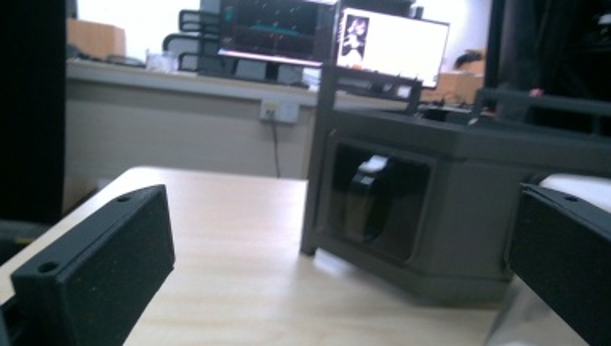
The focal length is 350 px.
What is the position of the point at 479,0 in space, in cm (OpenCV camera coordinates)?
(144.7, -143.5, 288.5)

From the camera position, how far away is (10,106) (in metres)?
1.05

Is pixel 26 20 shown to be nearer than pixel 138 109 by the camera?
Yes

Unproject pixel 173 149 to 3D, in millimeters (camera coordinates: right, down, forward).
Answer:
(-613, -108, 1613)

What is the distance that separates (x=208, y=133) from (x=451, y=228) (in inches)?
61.65

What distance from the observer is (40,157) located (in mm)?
1063

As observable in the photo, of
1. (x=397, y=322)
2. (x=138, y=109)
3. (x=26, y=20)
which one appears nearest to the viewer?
(x=397, y=322)

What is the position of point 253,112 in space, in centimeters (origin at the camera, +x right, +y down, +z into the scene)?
(-24.7, -28.5, 165.4)

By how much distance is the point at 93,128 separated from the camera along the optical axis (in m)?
1.45

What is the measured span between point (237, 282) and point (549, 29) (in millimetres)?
1691

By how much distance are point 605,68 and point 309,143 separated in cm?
125.4

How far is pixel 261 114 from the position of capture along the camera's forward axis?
166.0 centimetres

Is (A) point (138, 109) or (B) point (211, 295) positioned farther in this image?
(A) point (138, 109)

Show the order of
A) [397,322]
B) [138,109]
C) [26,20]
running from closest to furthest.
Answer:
[397,322] < [26,20] < [138,109]

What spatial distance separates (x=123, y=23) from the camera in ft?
10.36

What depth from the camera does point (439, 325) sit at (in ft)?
0.58

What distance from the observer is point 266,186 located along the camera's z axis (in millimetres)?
382

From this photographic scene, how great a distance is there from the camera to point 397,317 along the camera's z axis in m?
0.18

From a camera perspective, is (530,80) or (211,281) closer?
(211,281)

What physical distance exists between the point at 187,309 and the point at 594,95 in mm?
1797

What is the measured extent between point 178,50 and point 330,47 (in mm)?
1117

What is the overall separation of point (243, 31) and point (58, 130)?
1165mm

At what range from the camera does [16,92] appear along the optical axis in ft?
3.43
